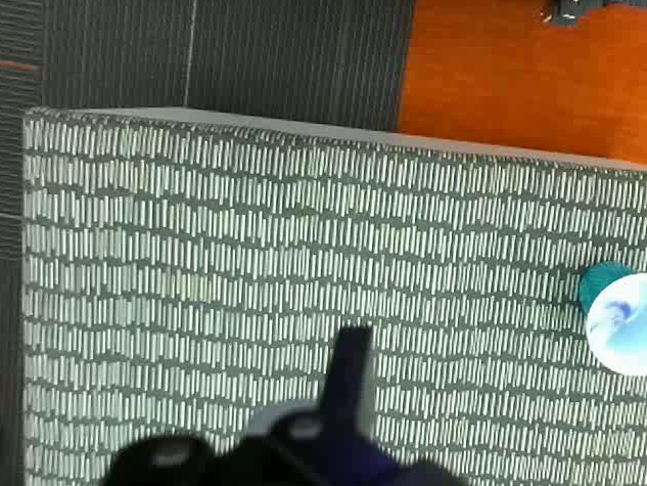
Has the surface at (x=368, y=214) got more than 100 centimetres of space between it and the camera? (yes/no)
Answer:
no
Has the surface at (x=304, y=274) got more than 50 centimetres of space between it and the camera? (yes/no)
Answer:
yes
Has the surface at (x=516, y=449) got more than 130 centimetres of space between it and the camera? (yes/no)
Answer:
no
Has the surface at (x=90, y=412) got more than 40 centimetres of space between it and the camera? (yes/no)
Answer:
yes
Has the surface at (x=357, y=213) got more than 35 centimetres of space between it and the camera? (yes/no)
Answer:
yes
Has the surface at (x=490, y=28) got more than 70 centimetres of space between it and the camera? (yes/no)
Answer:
yes
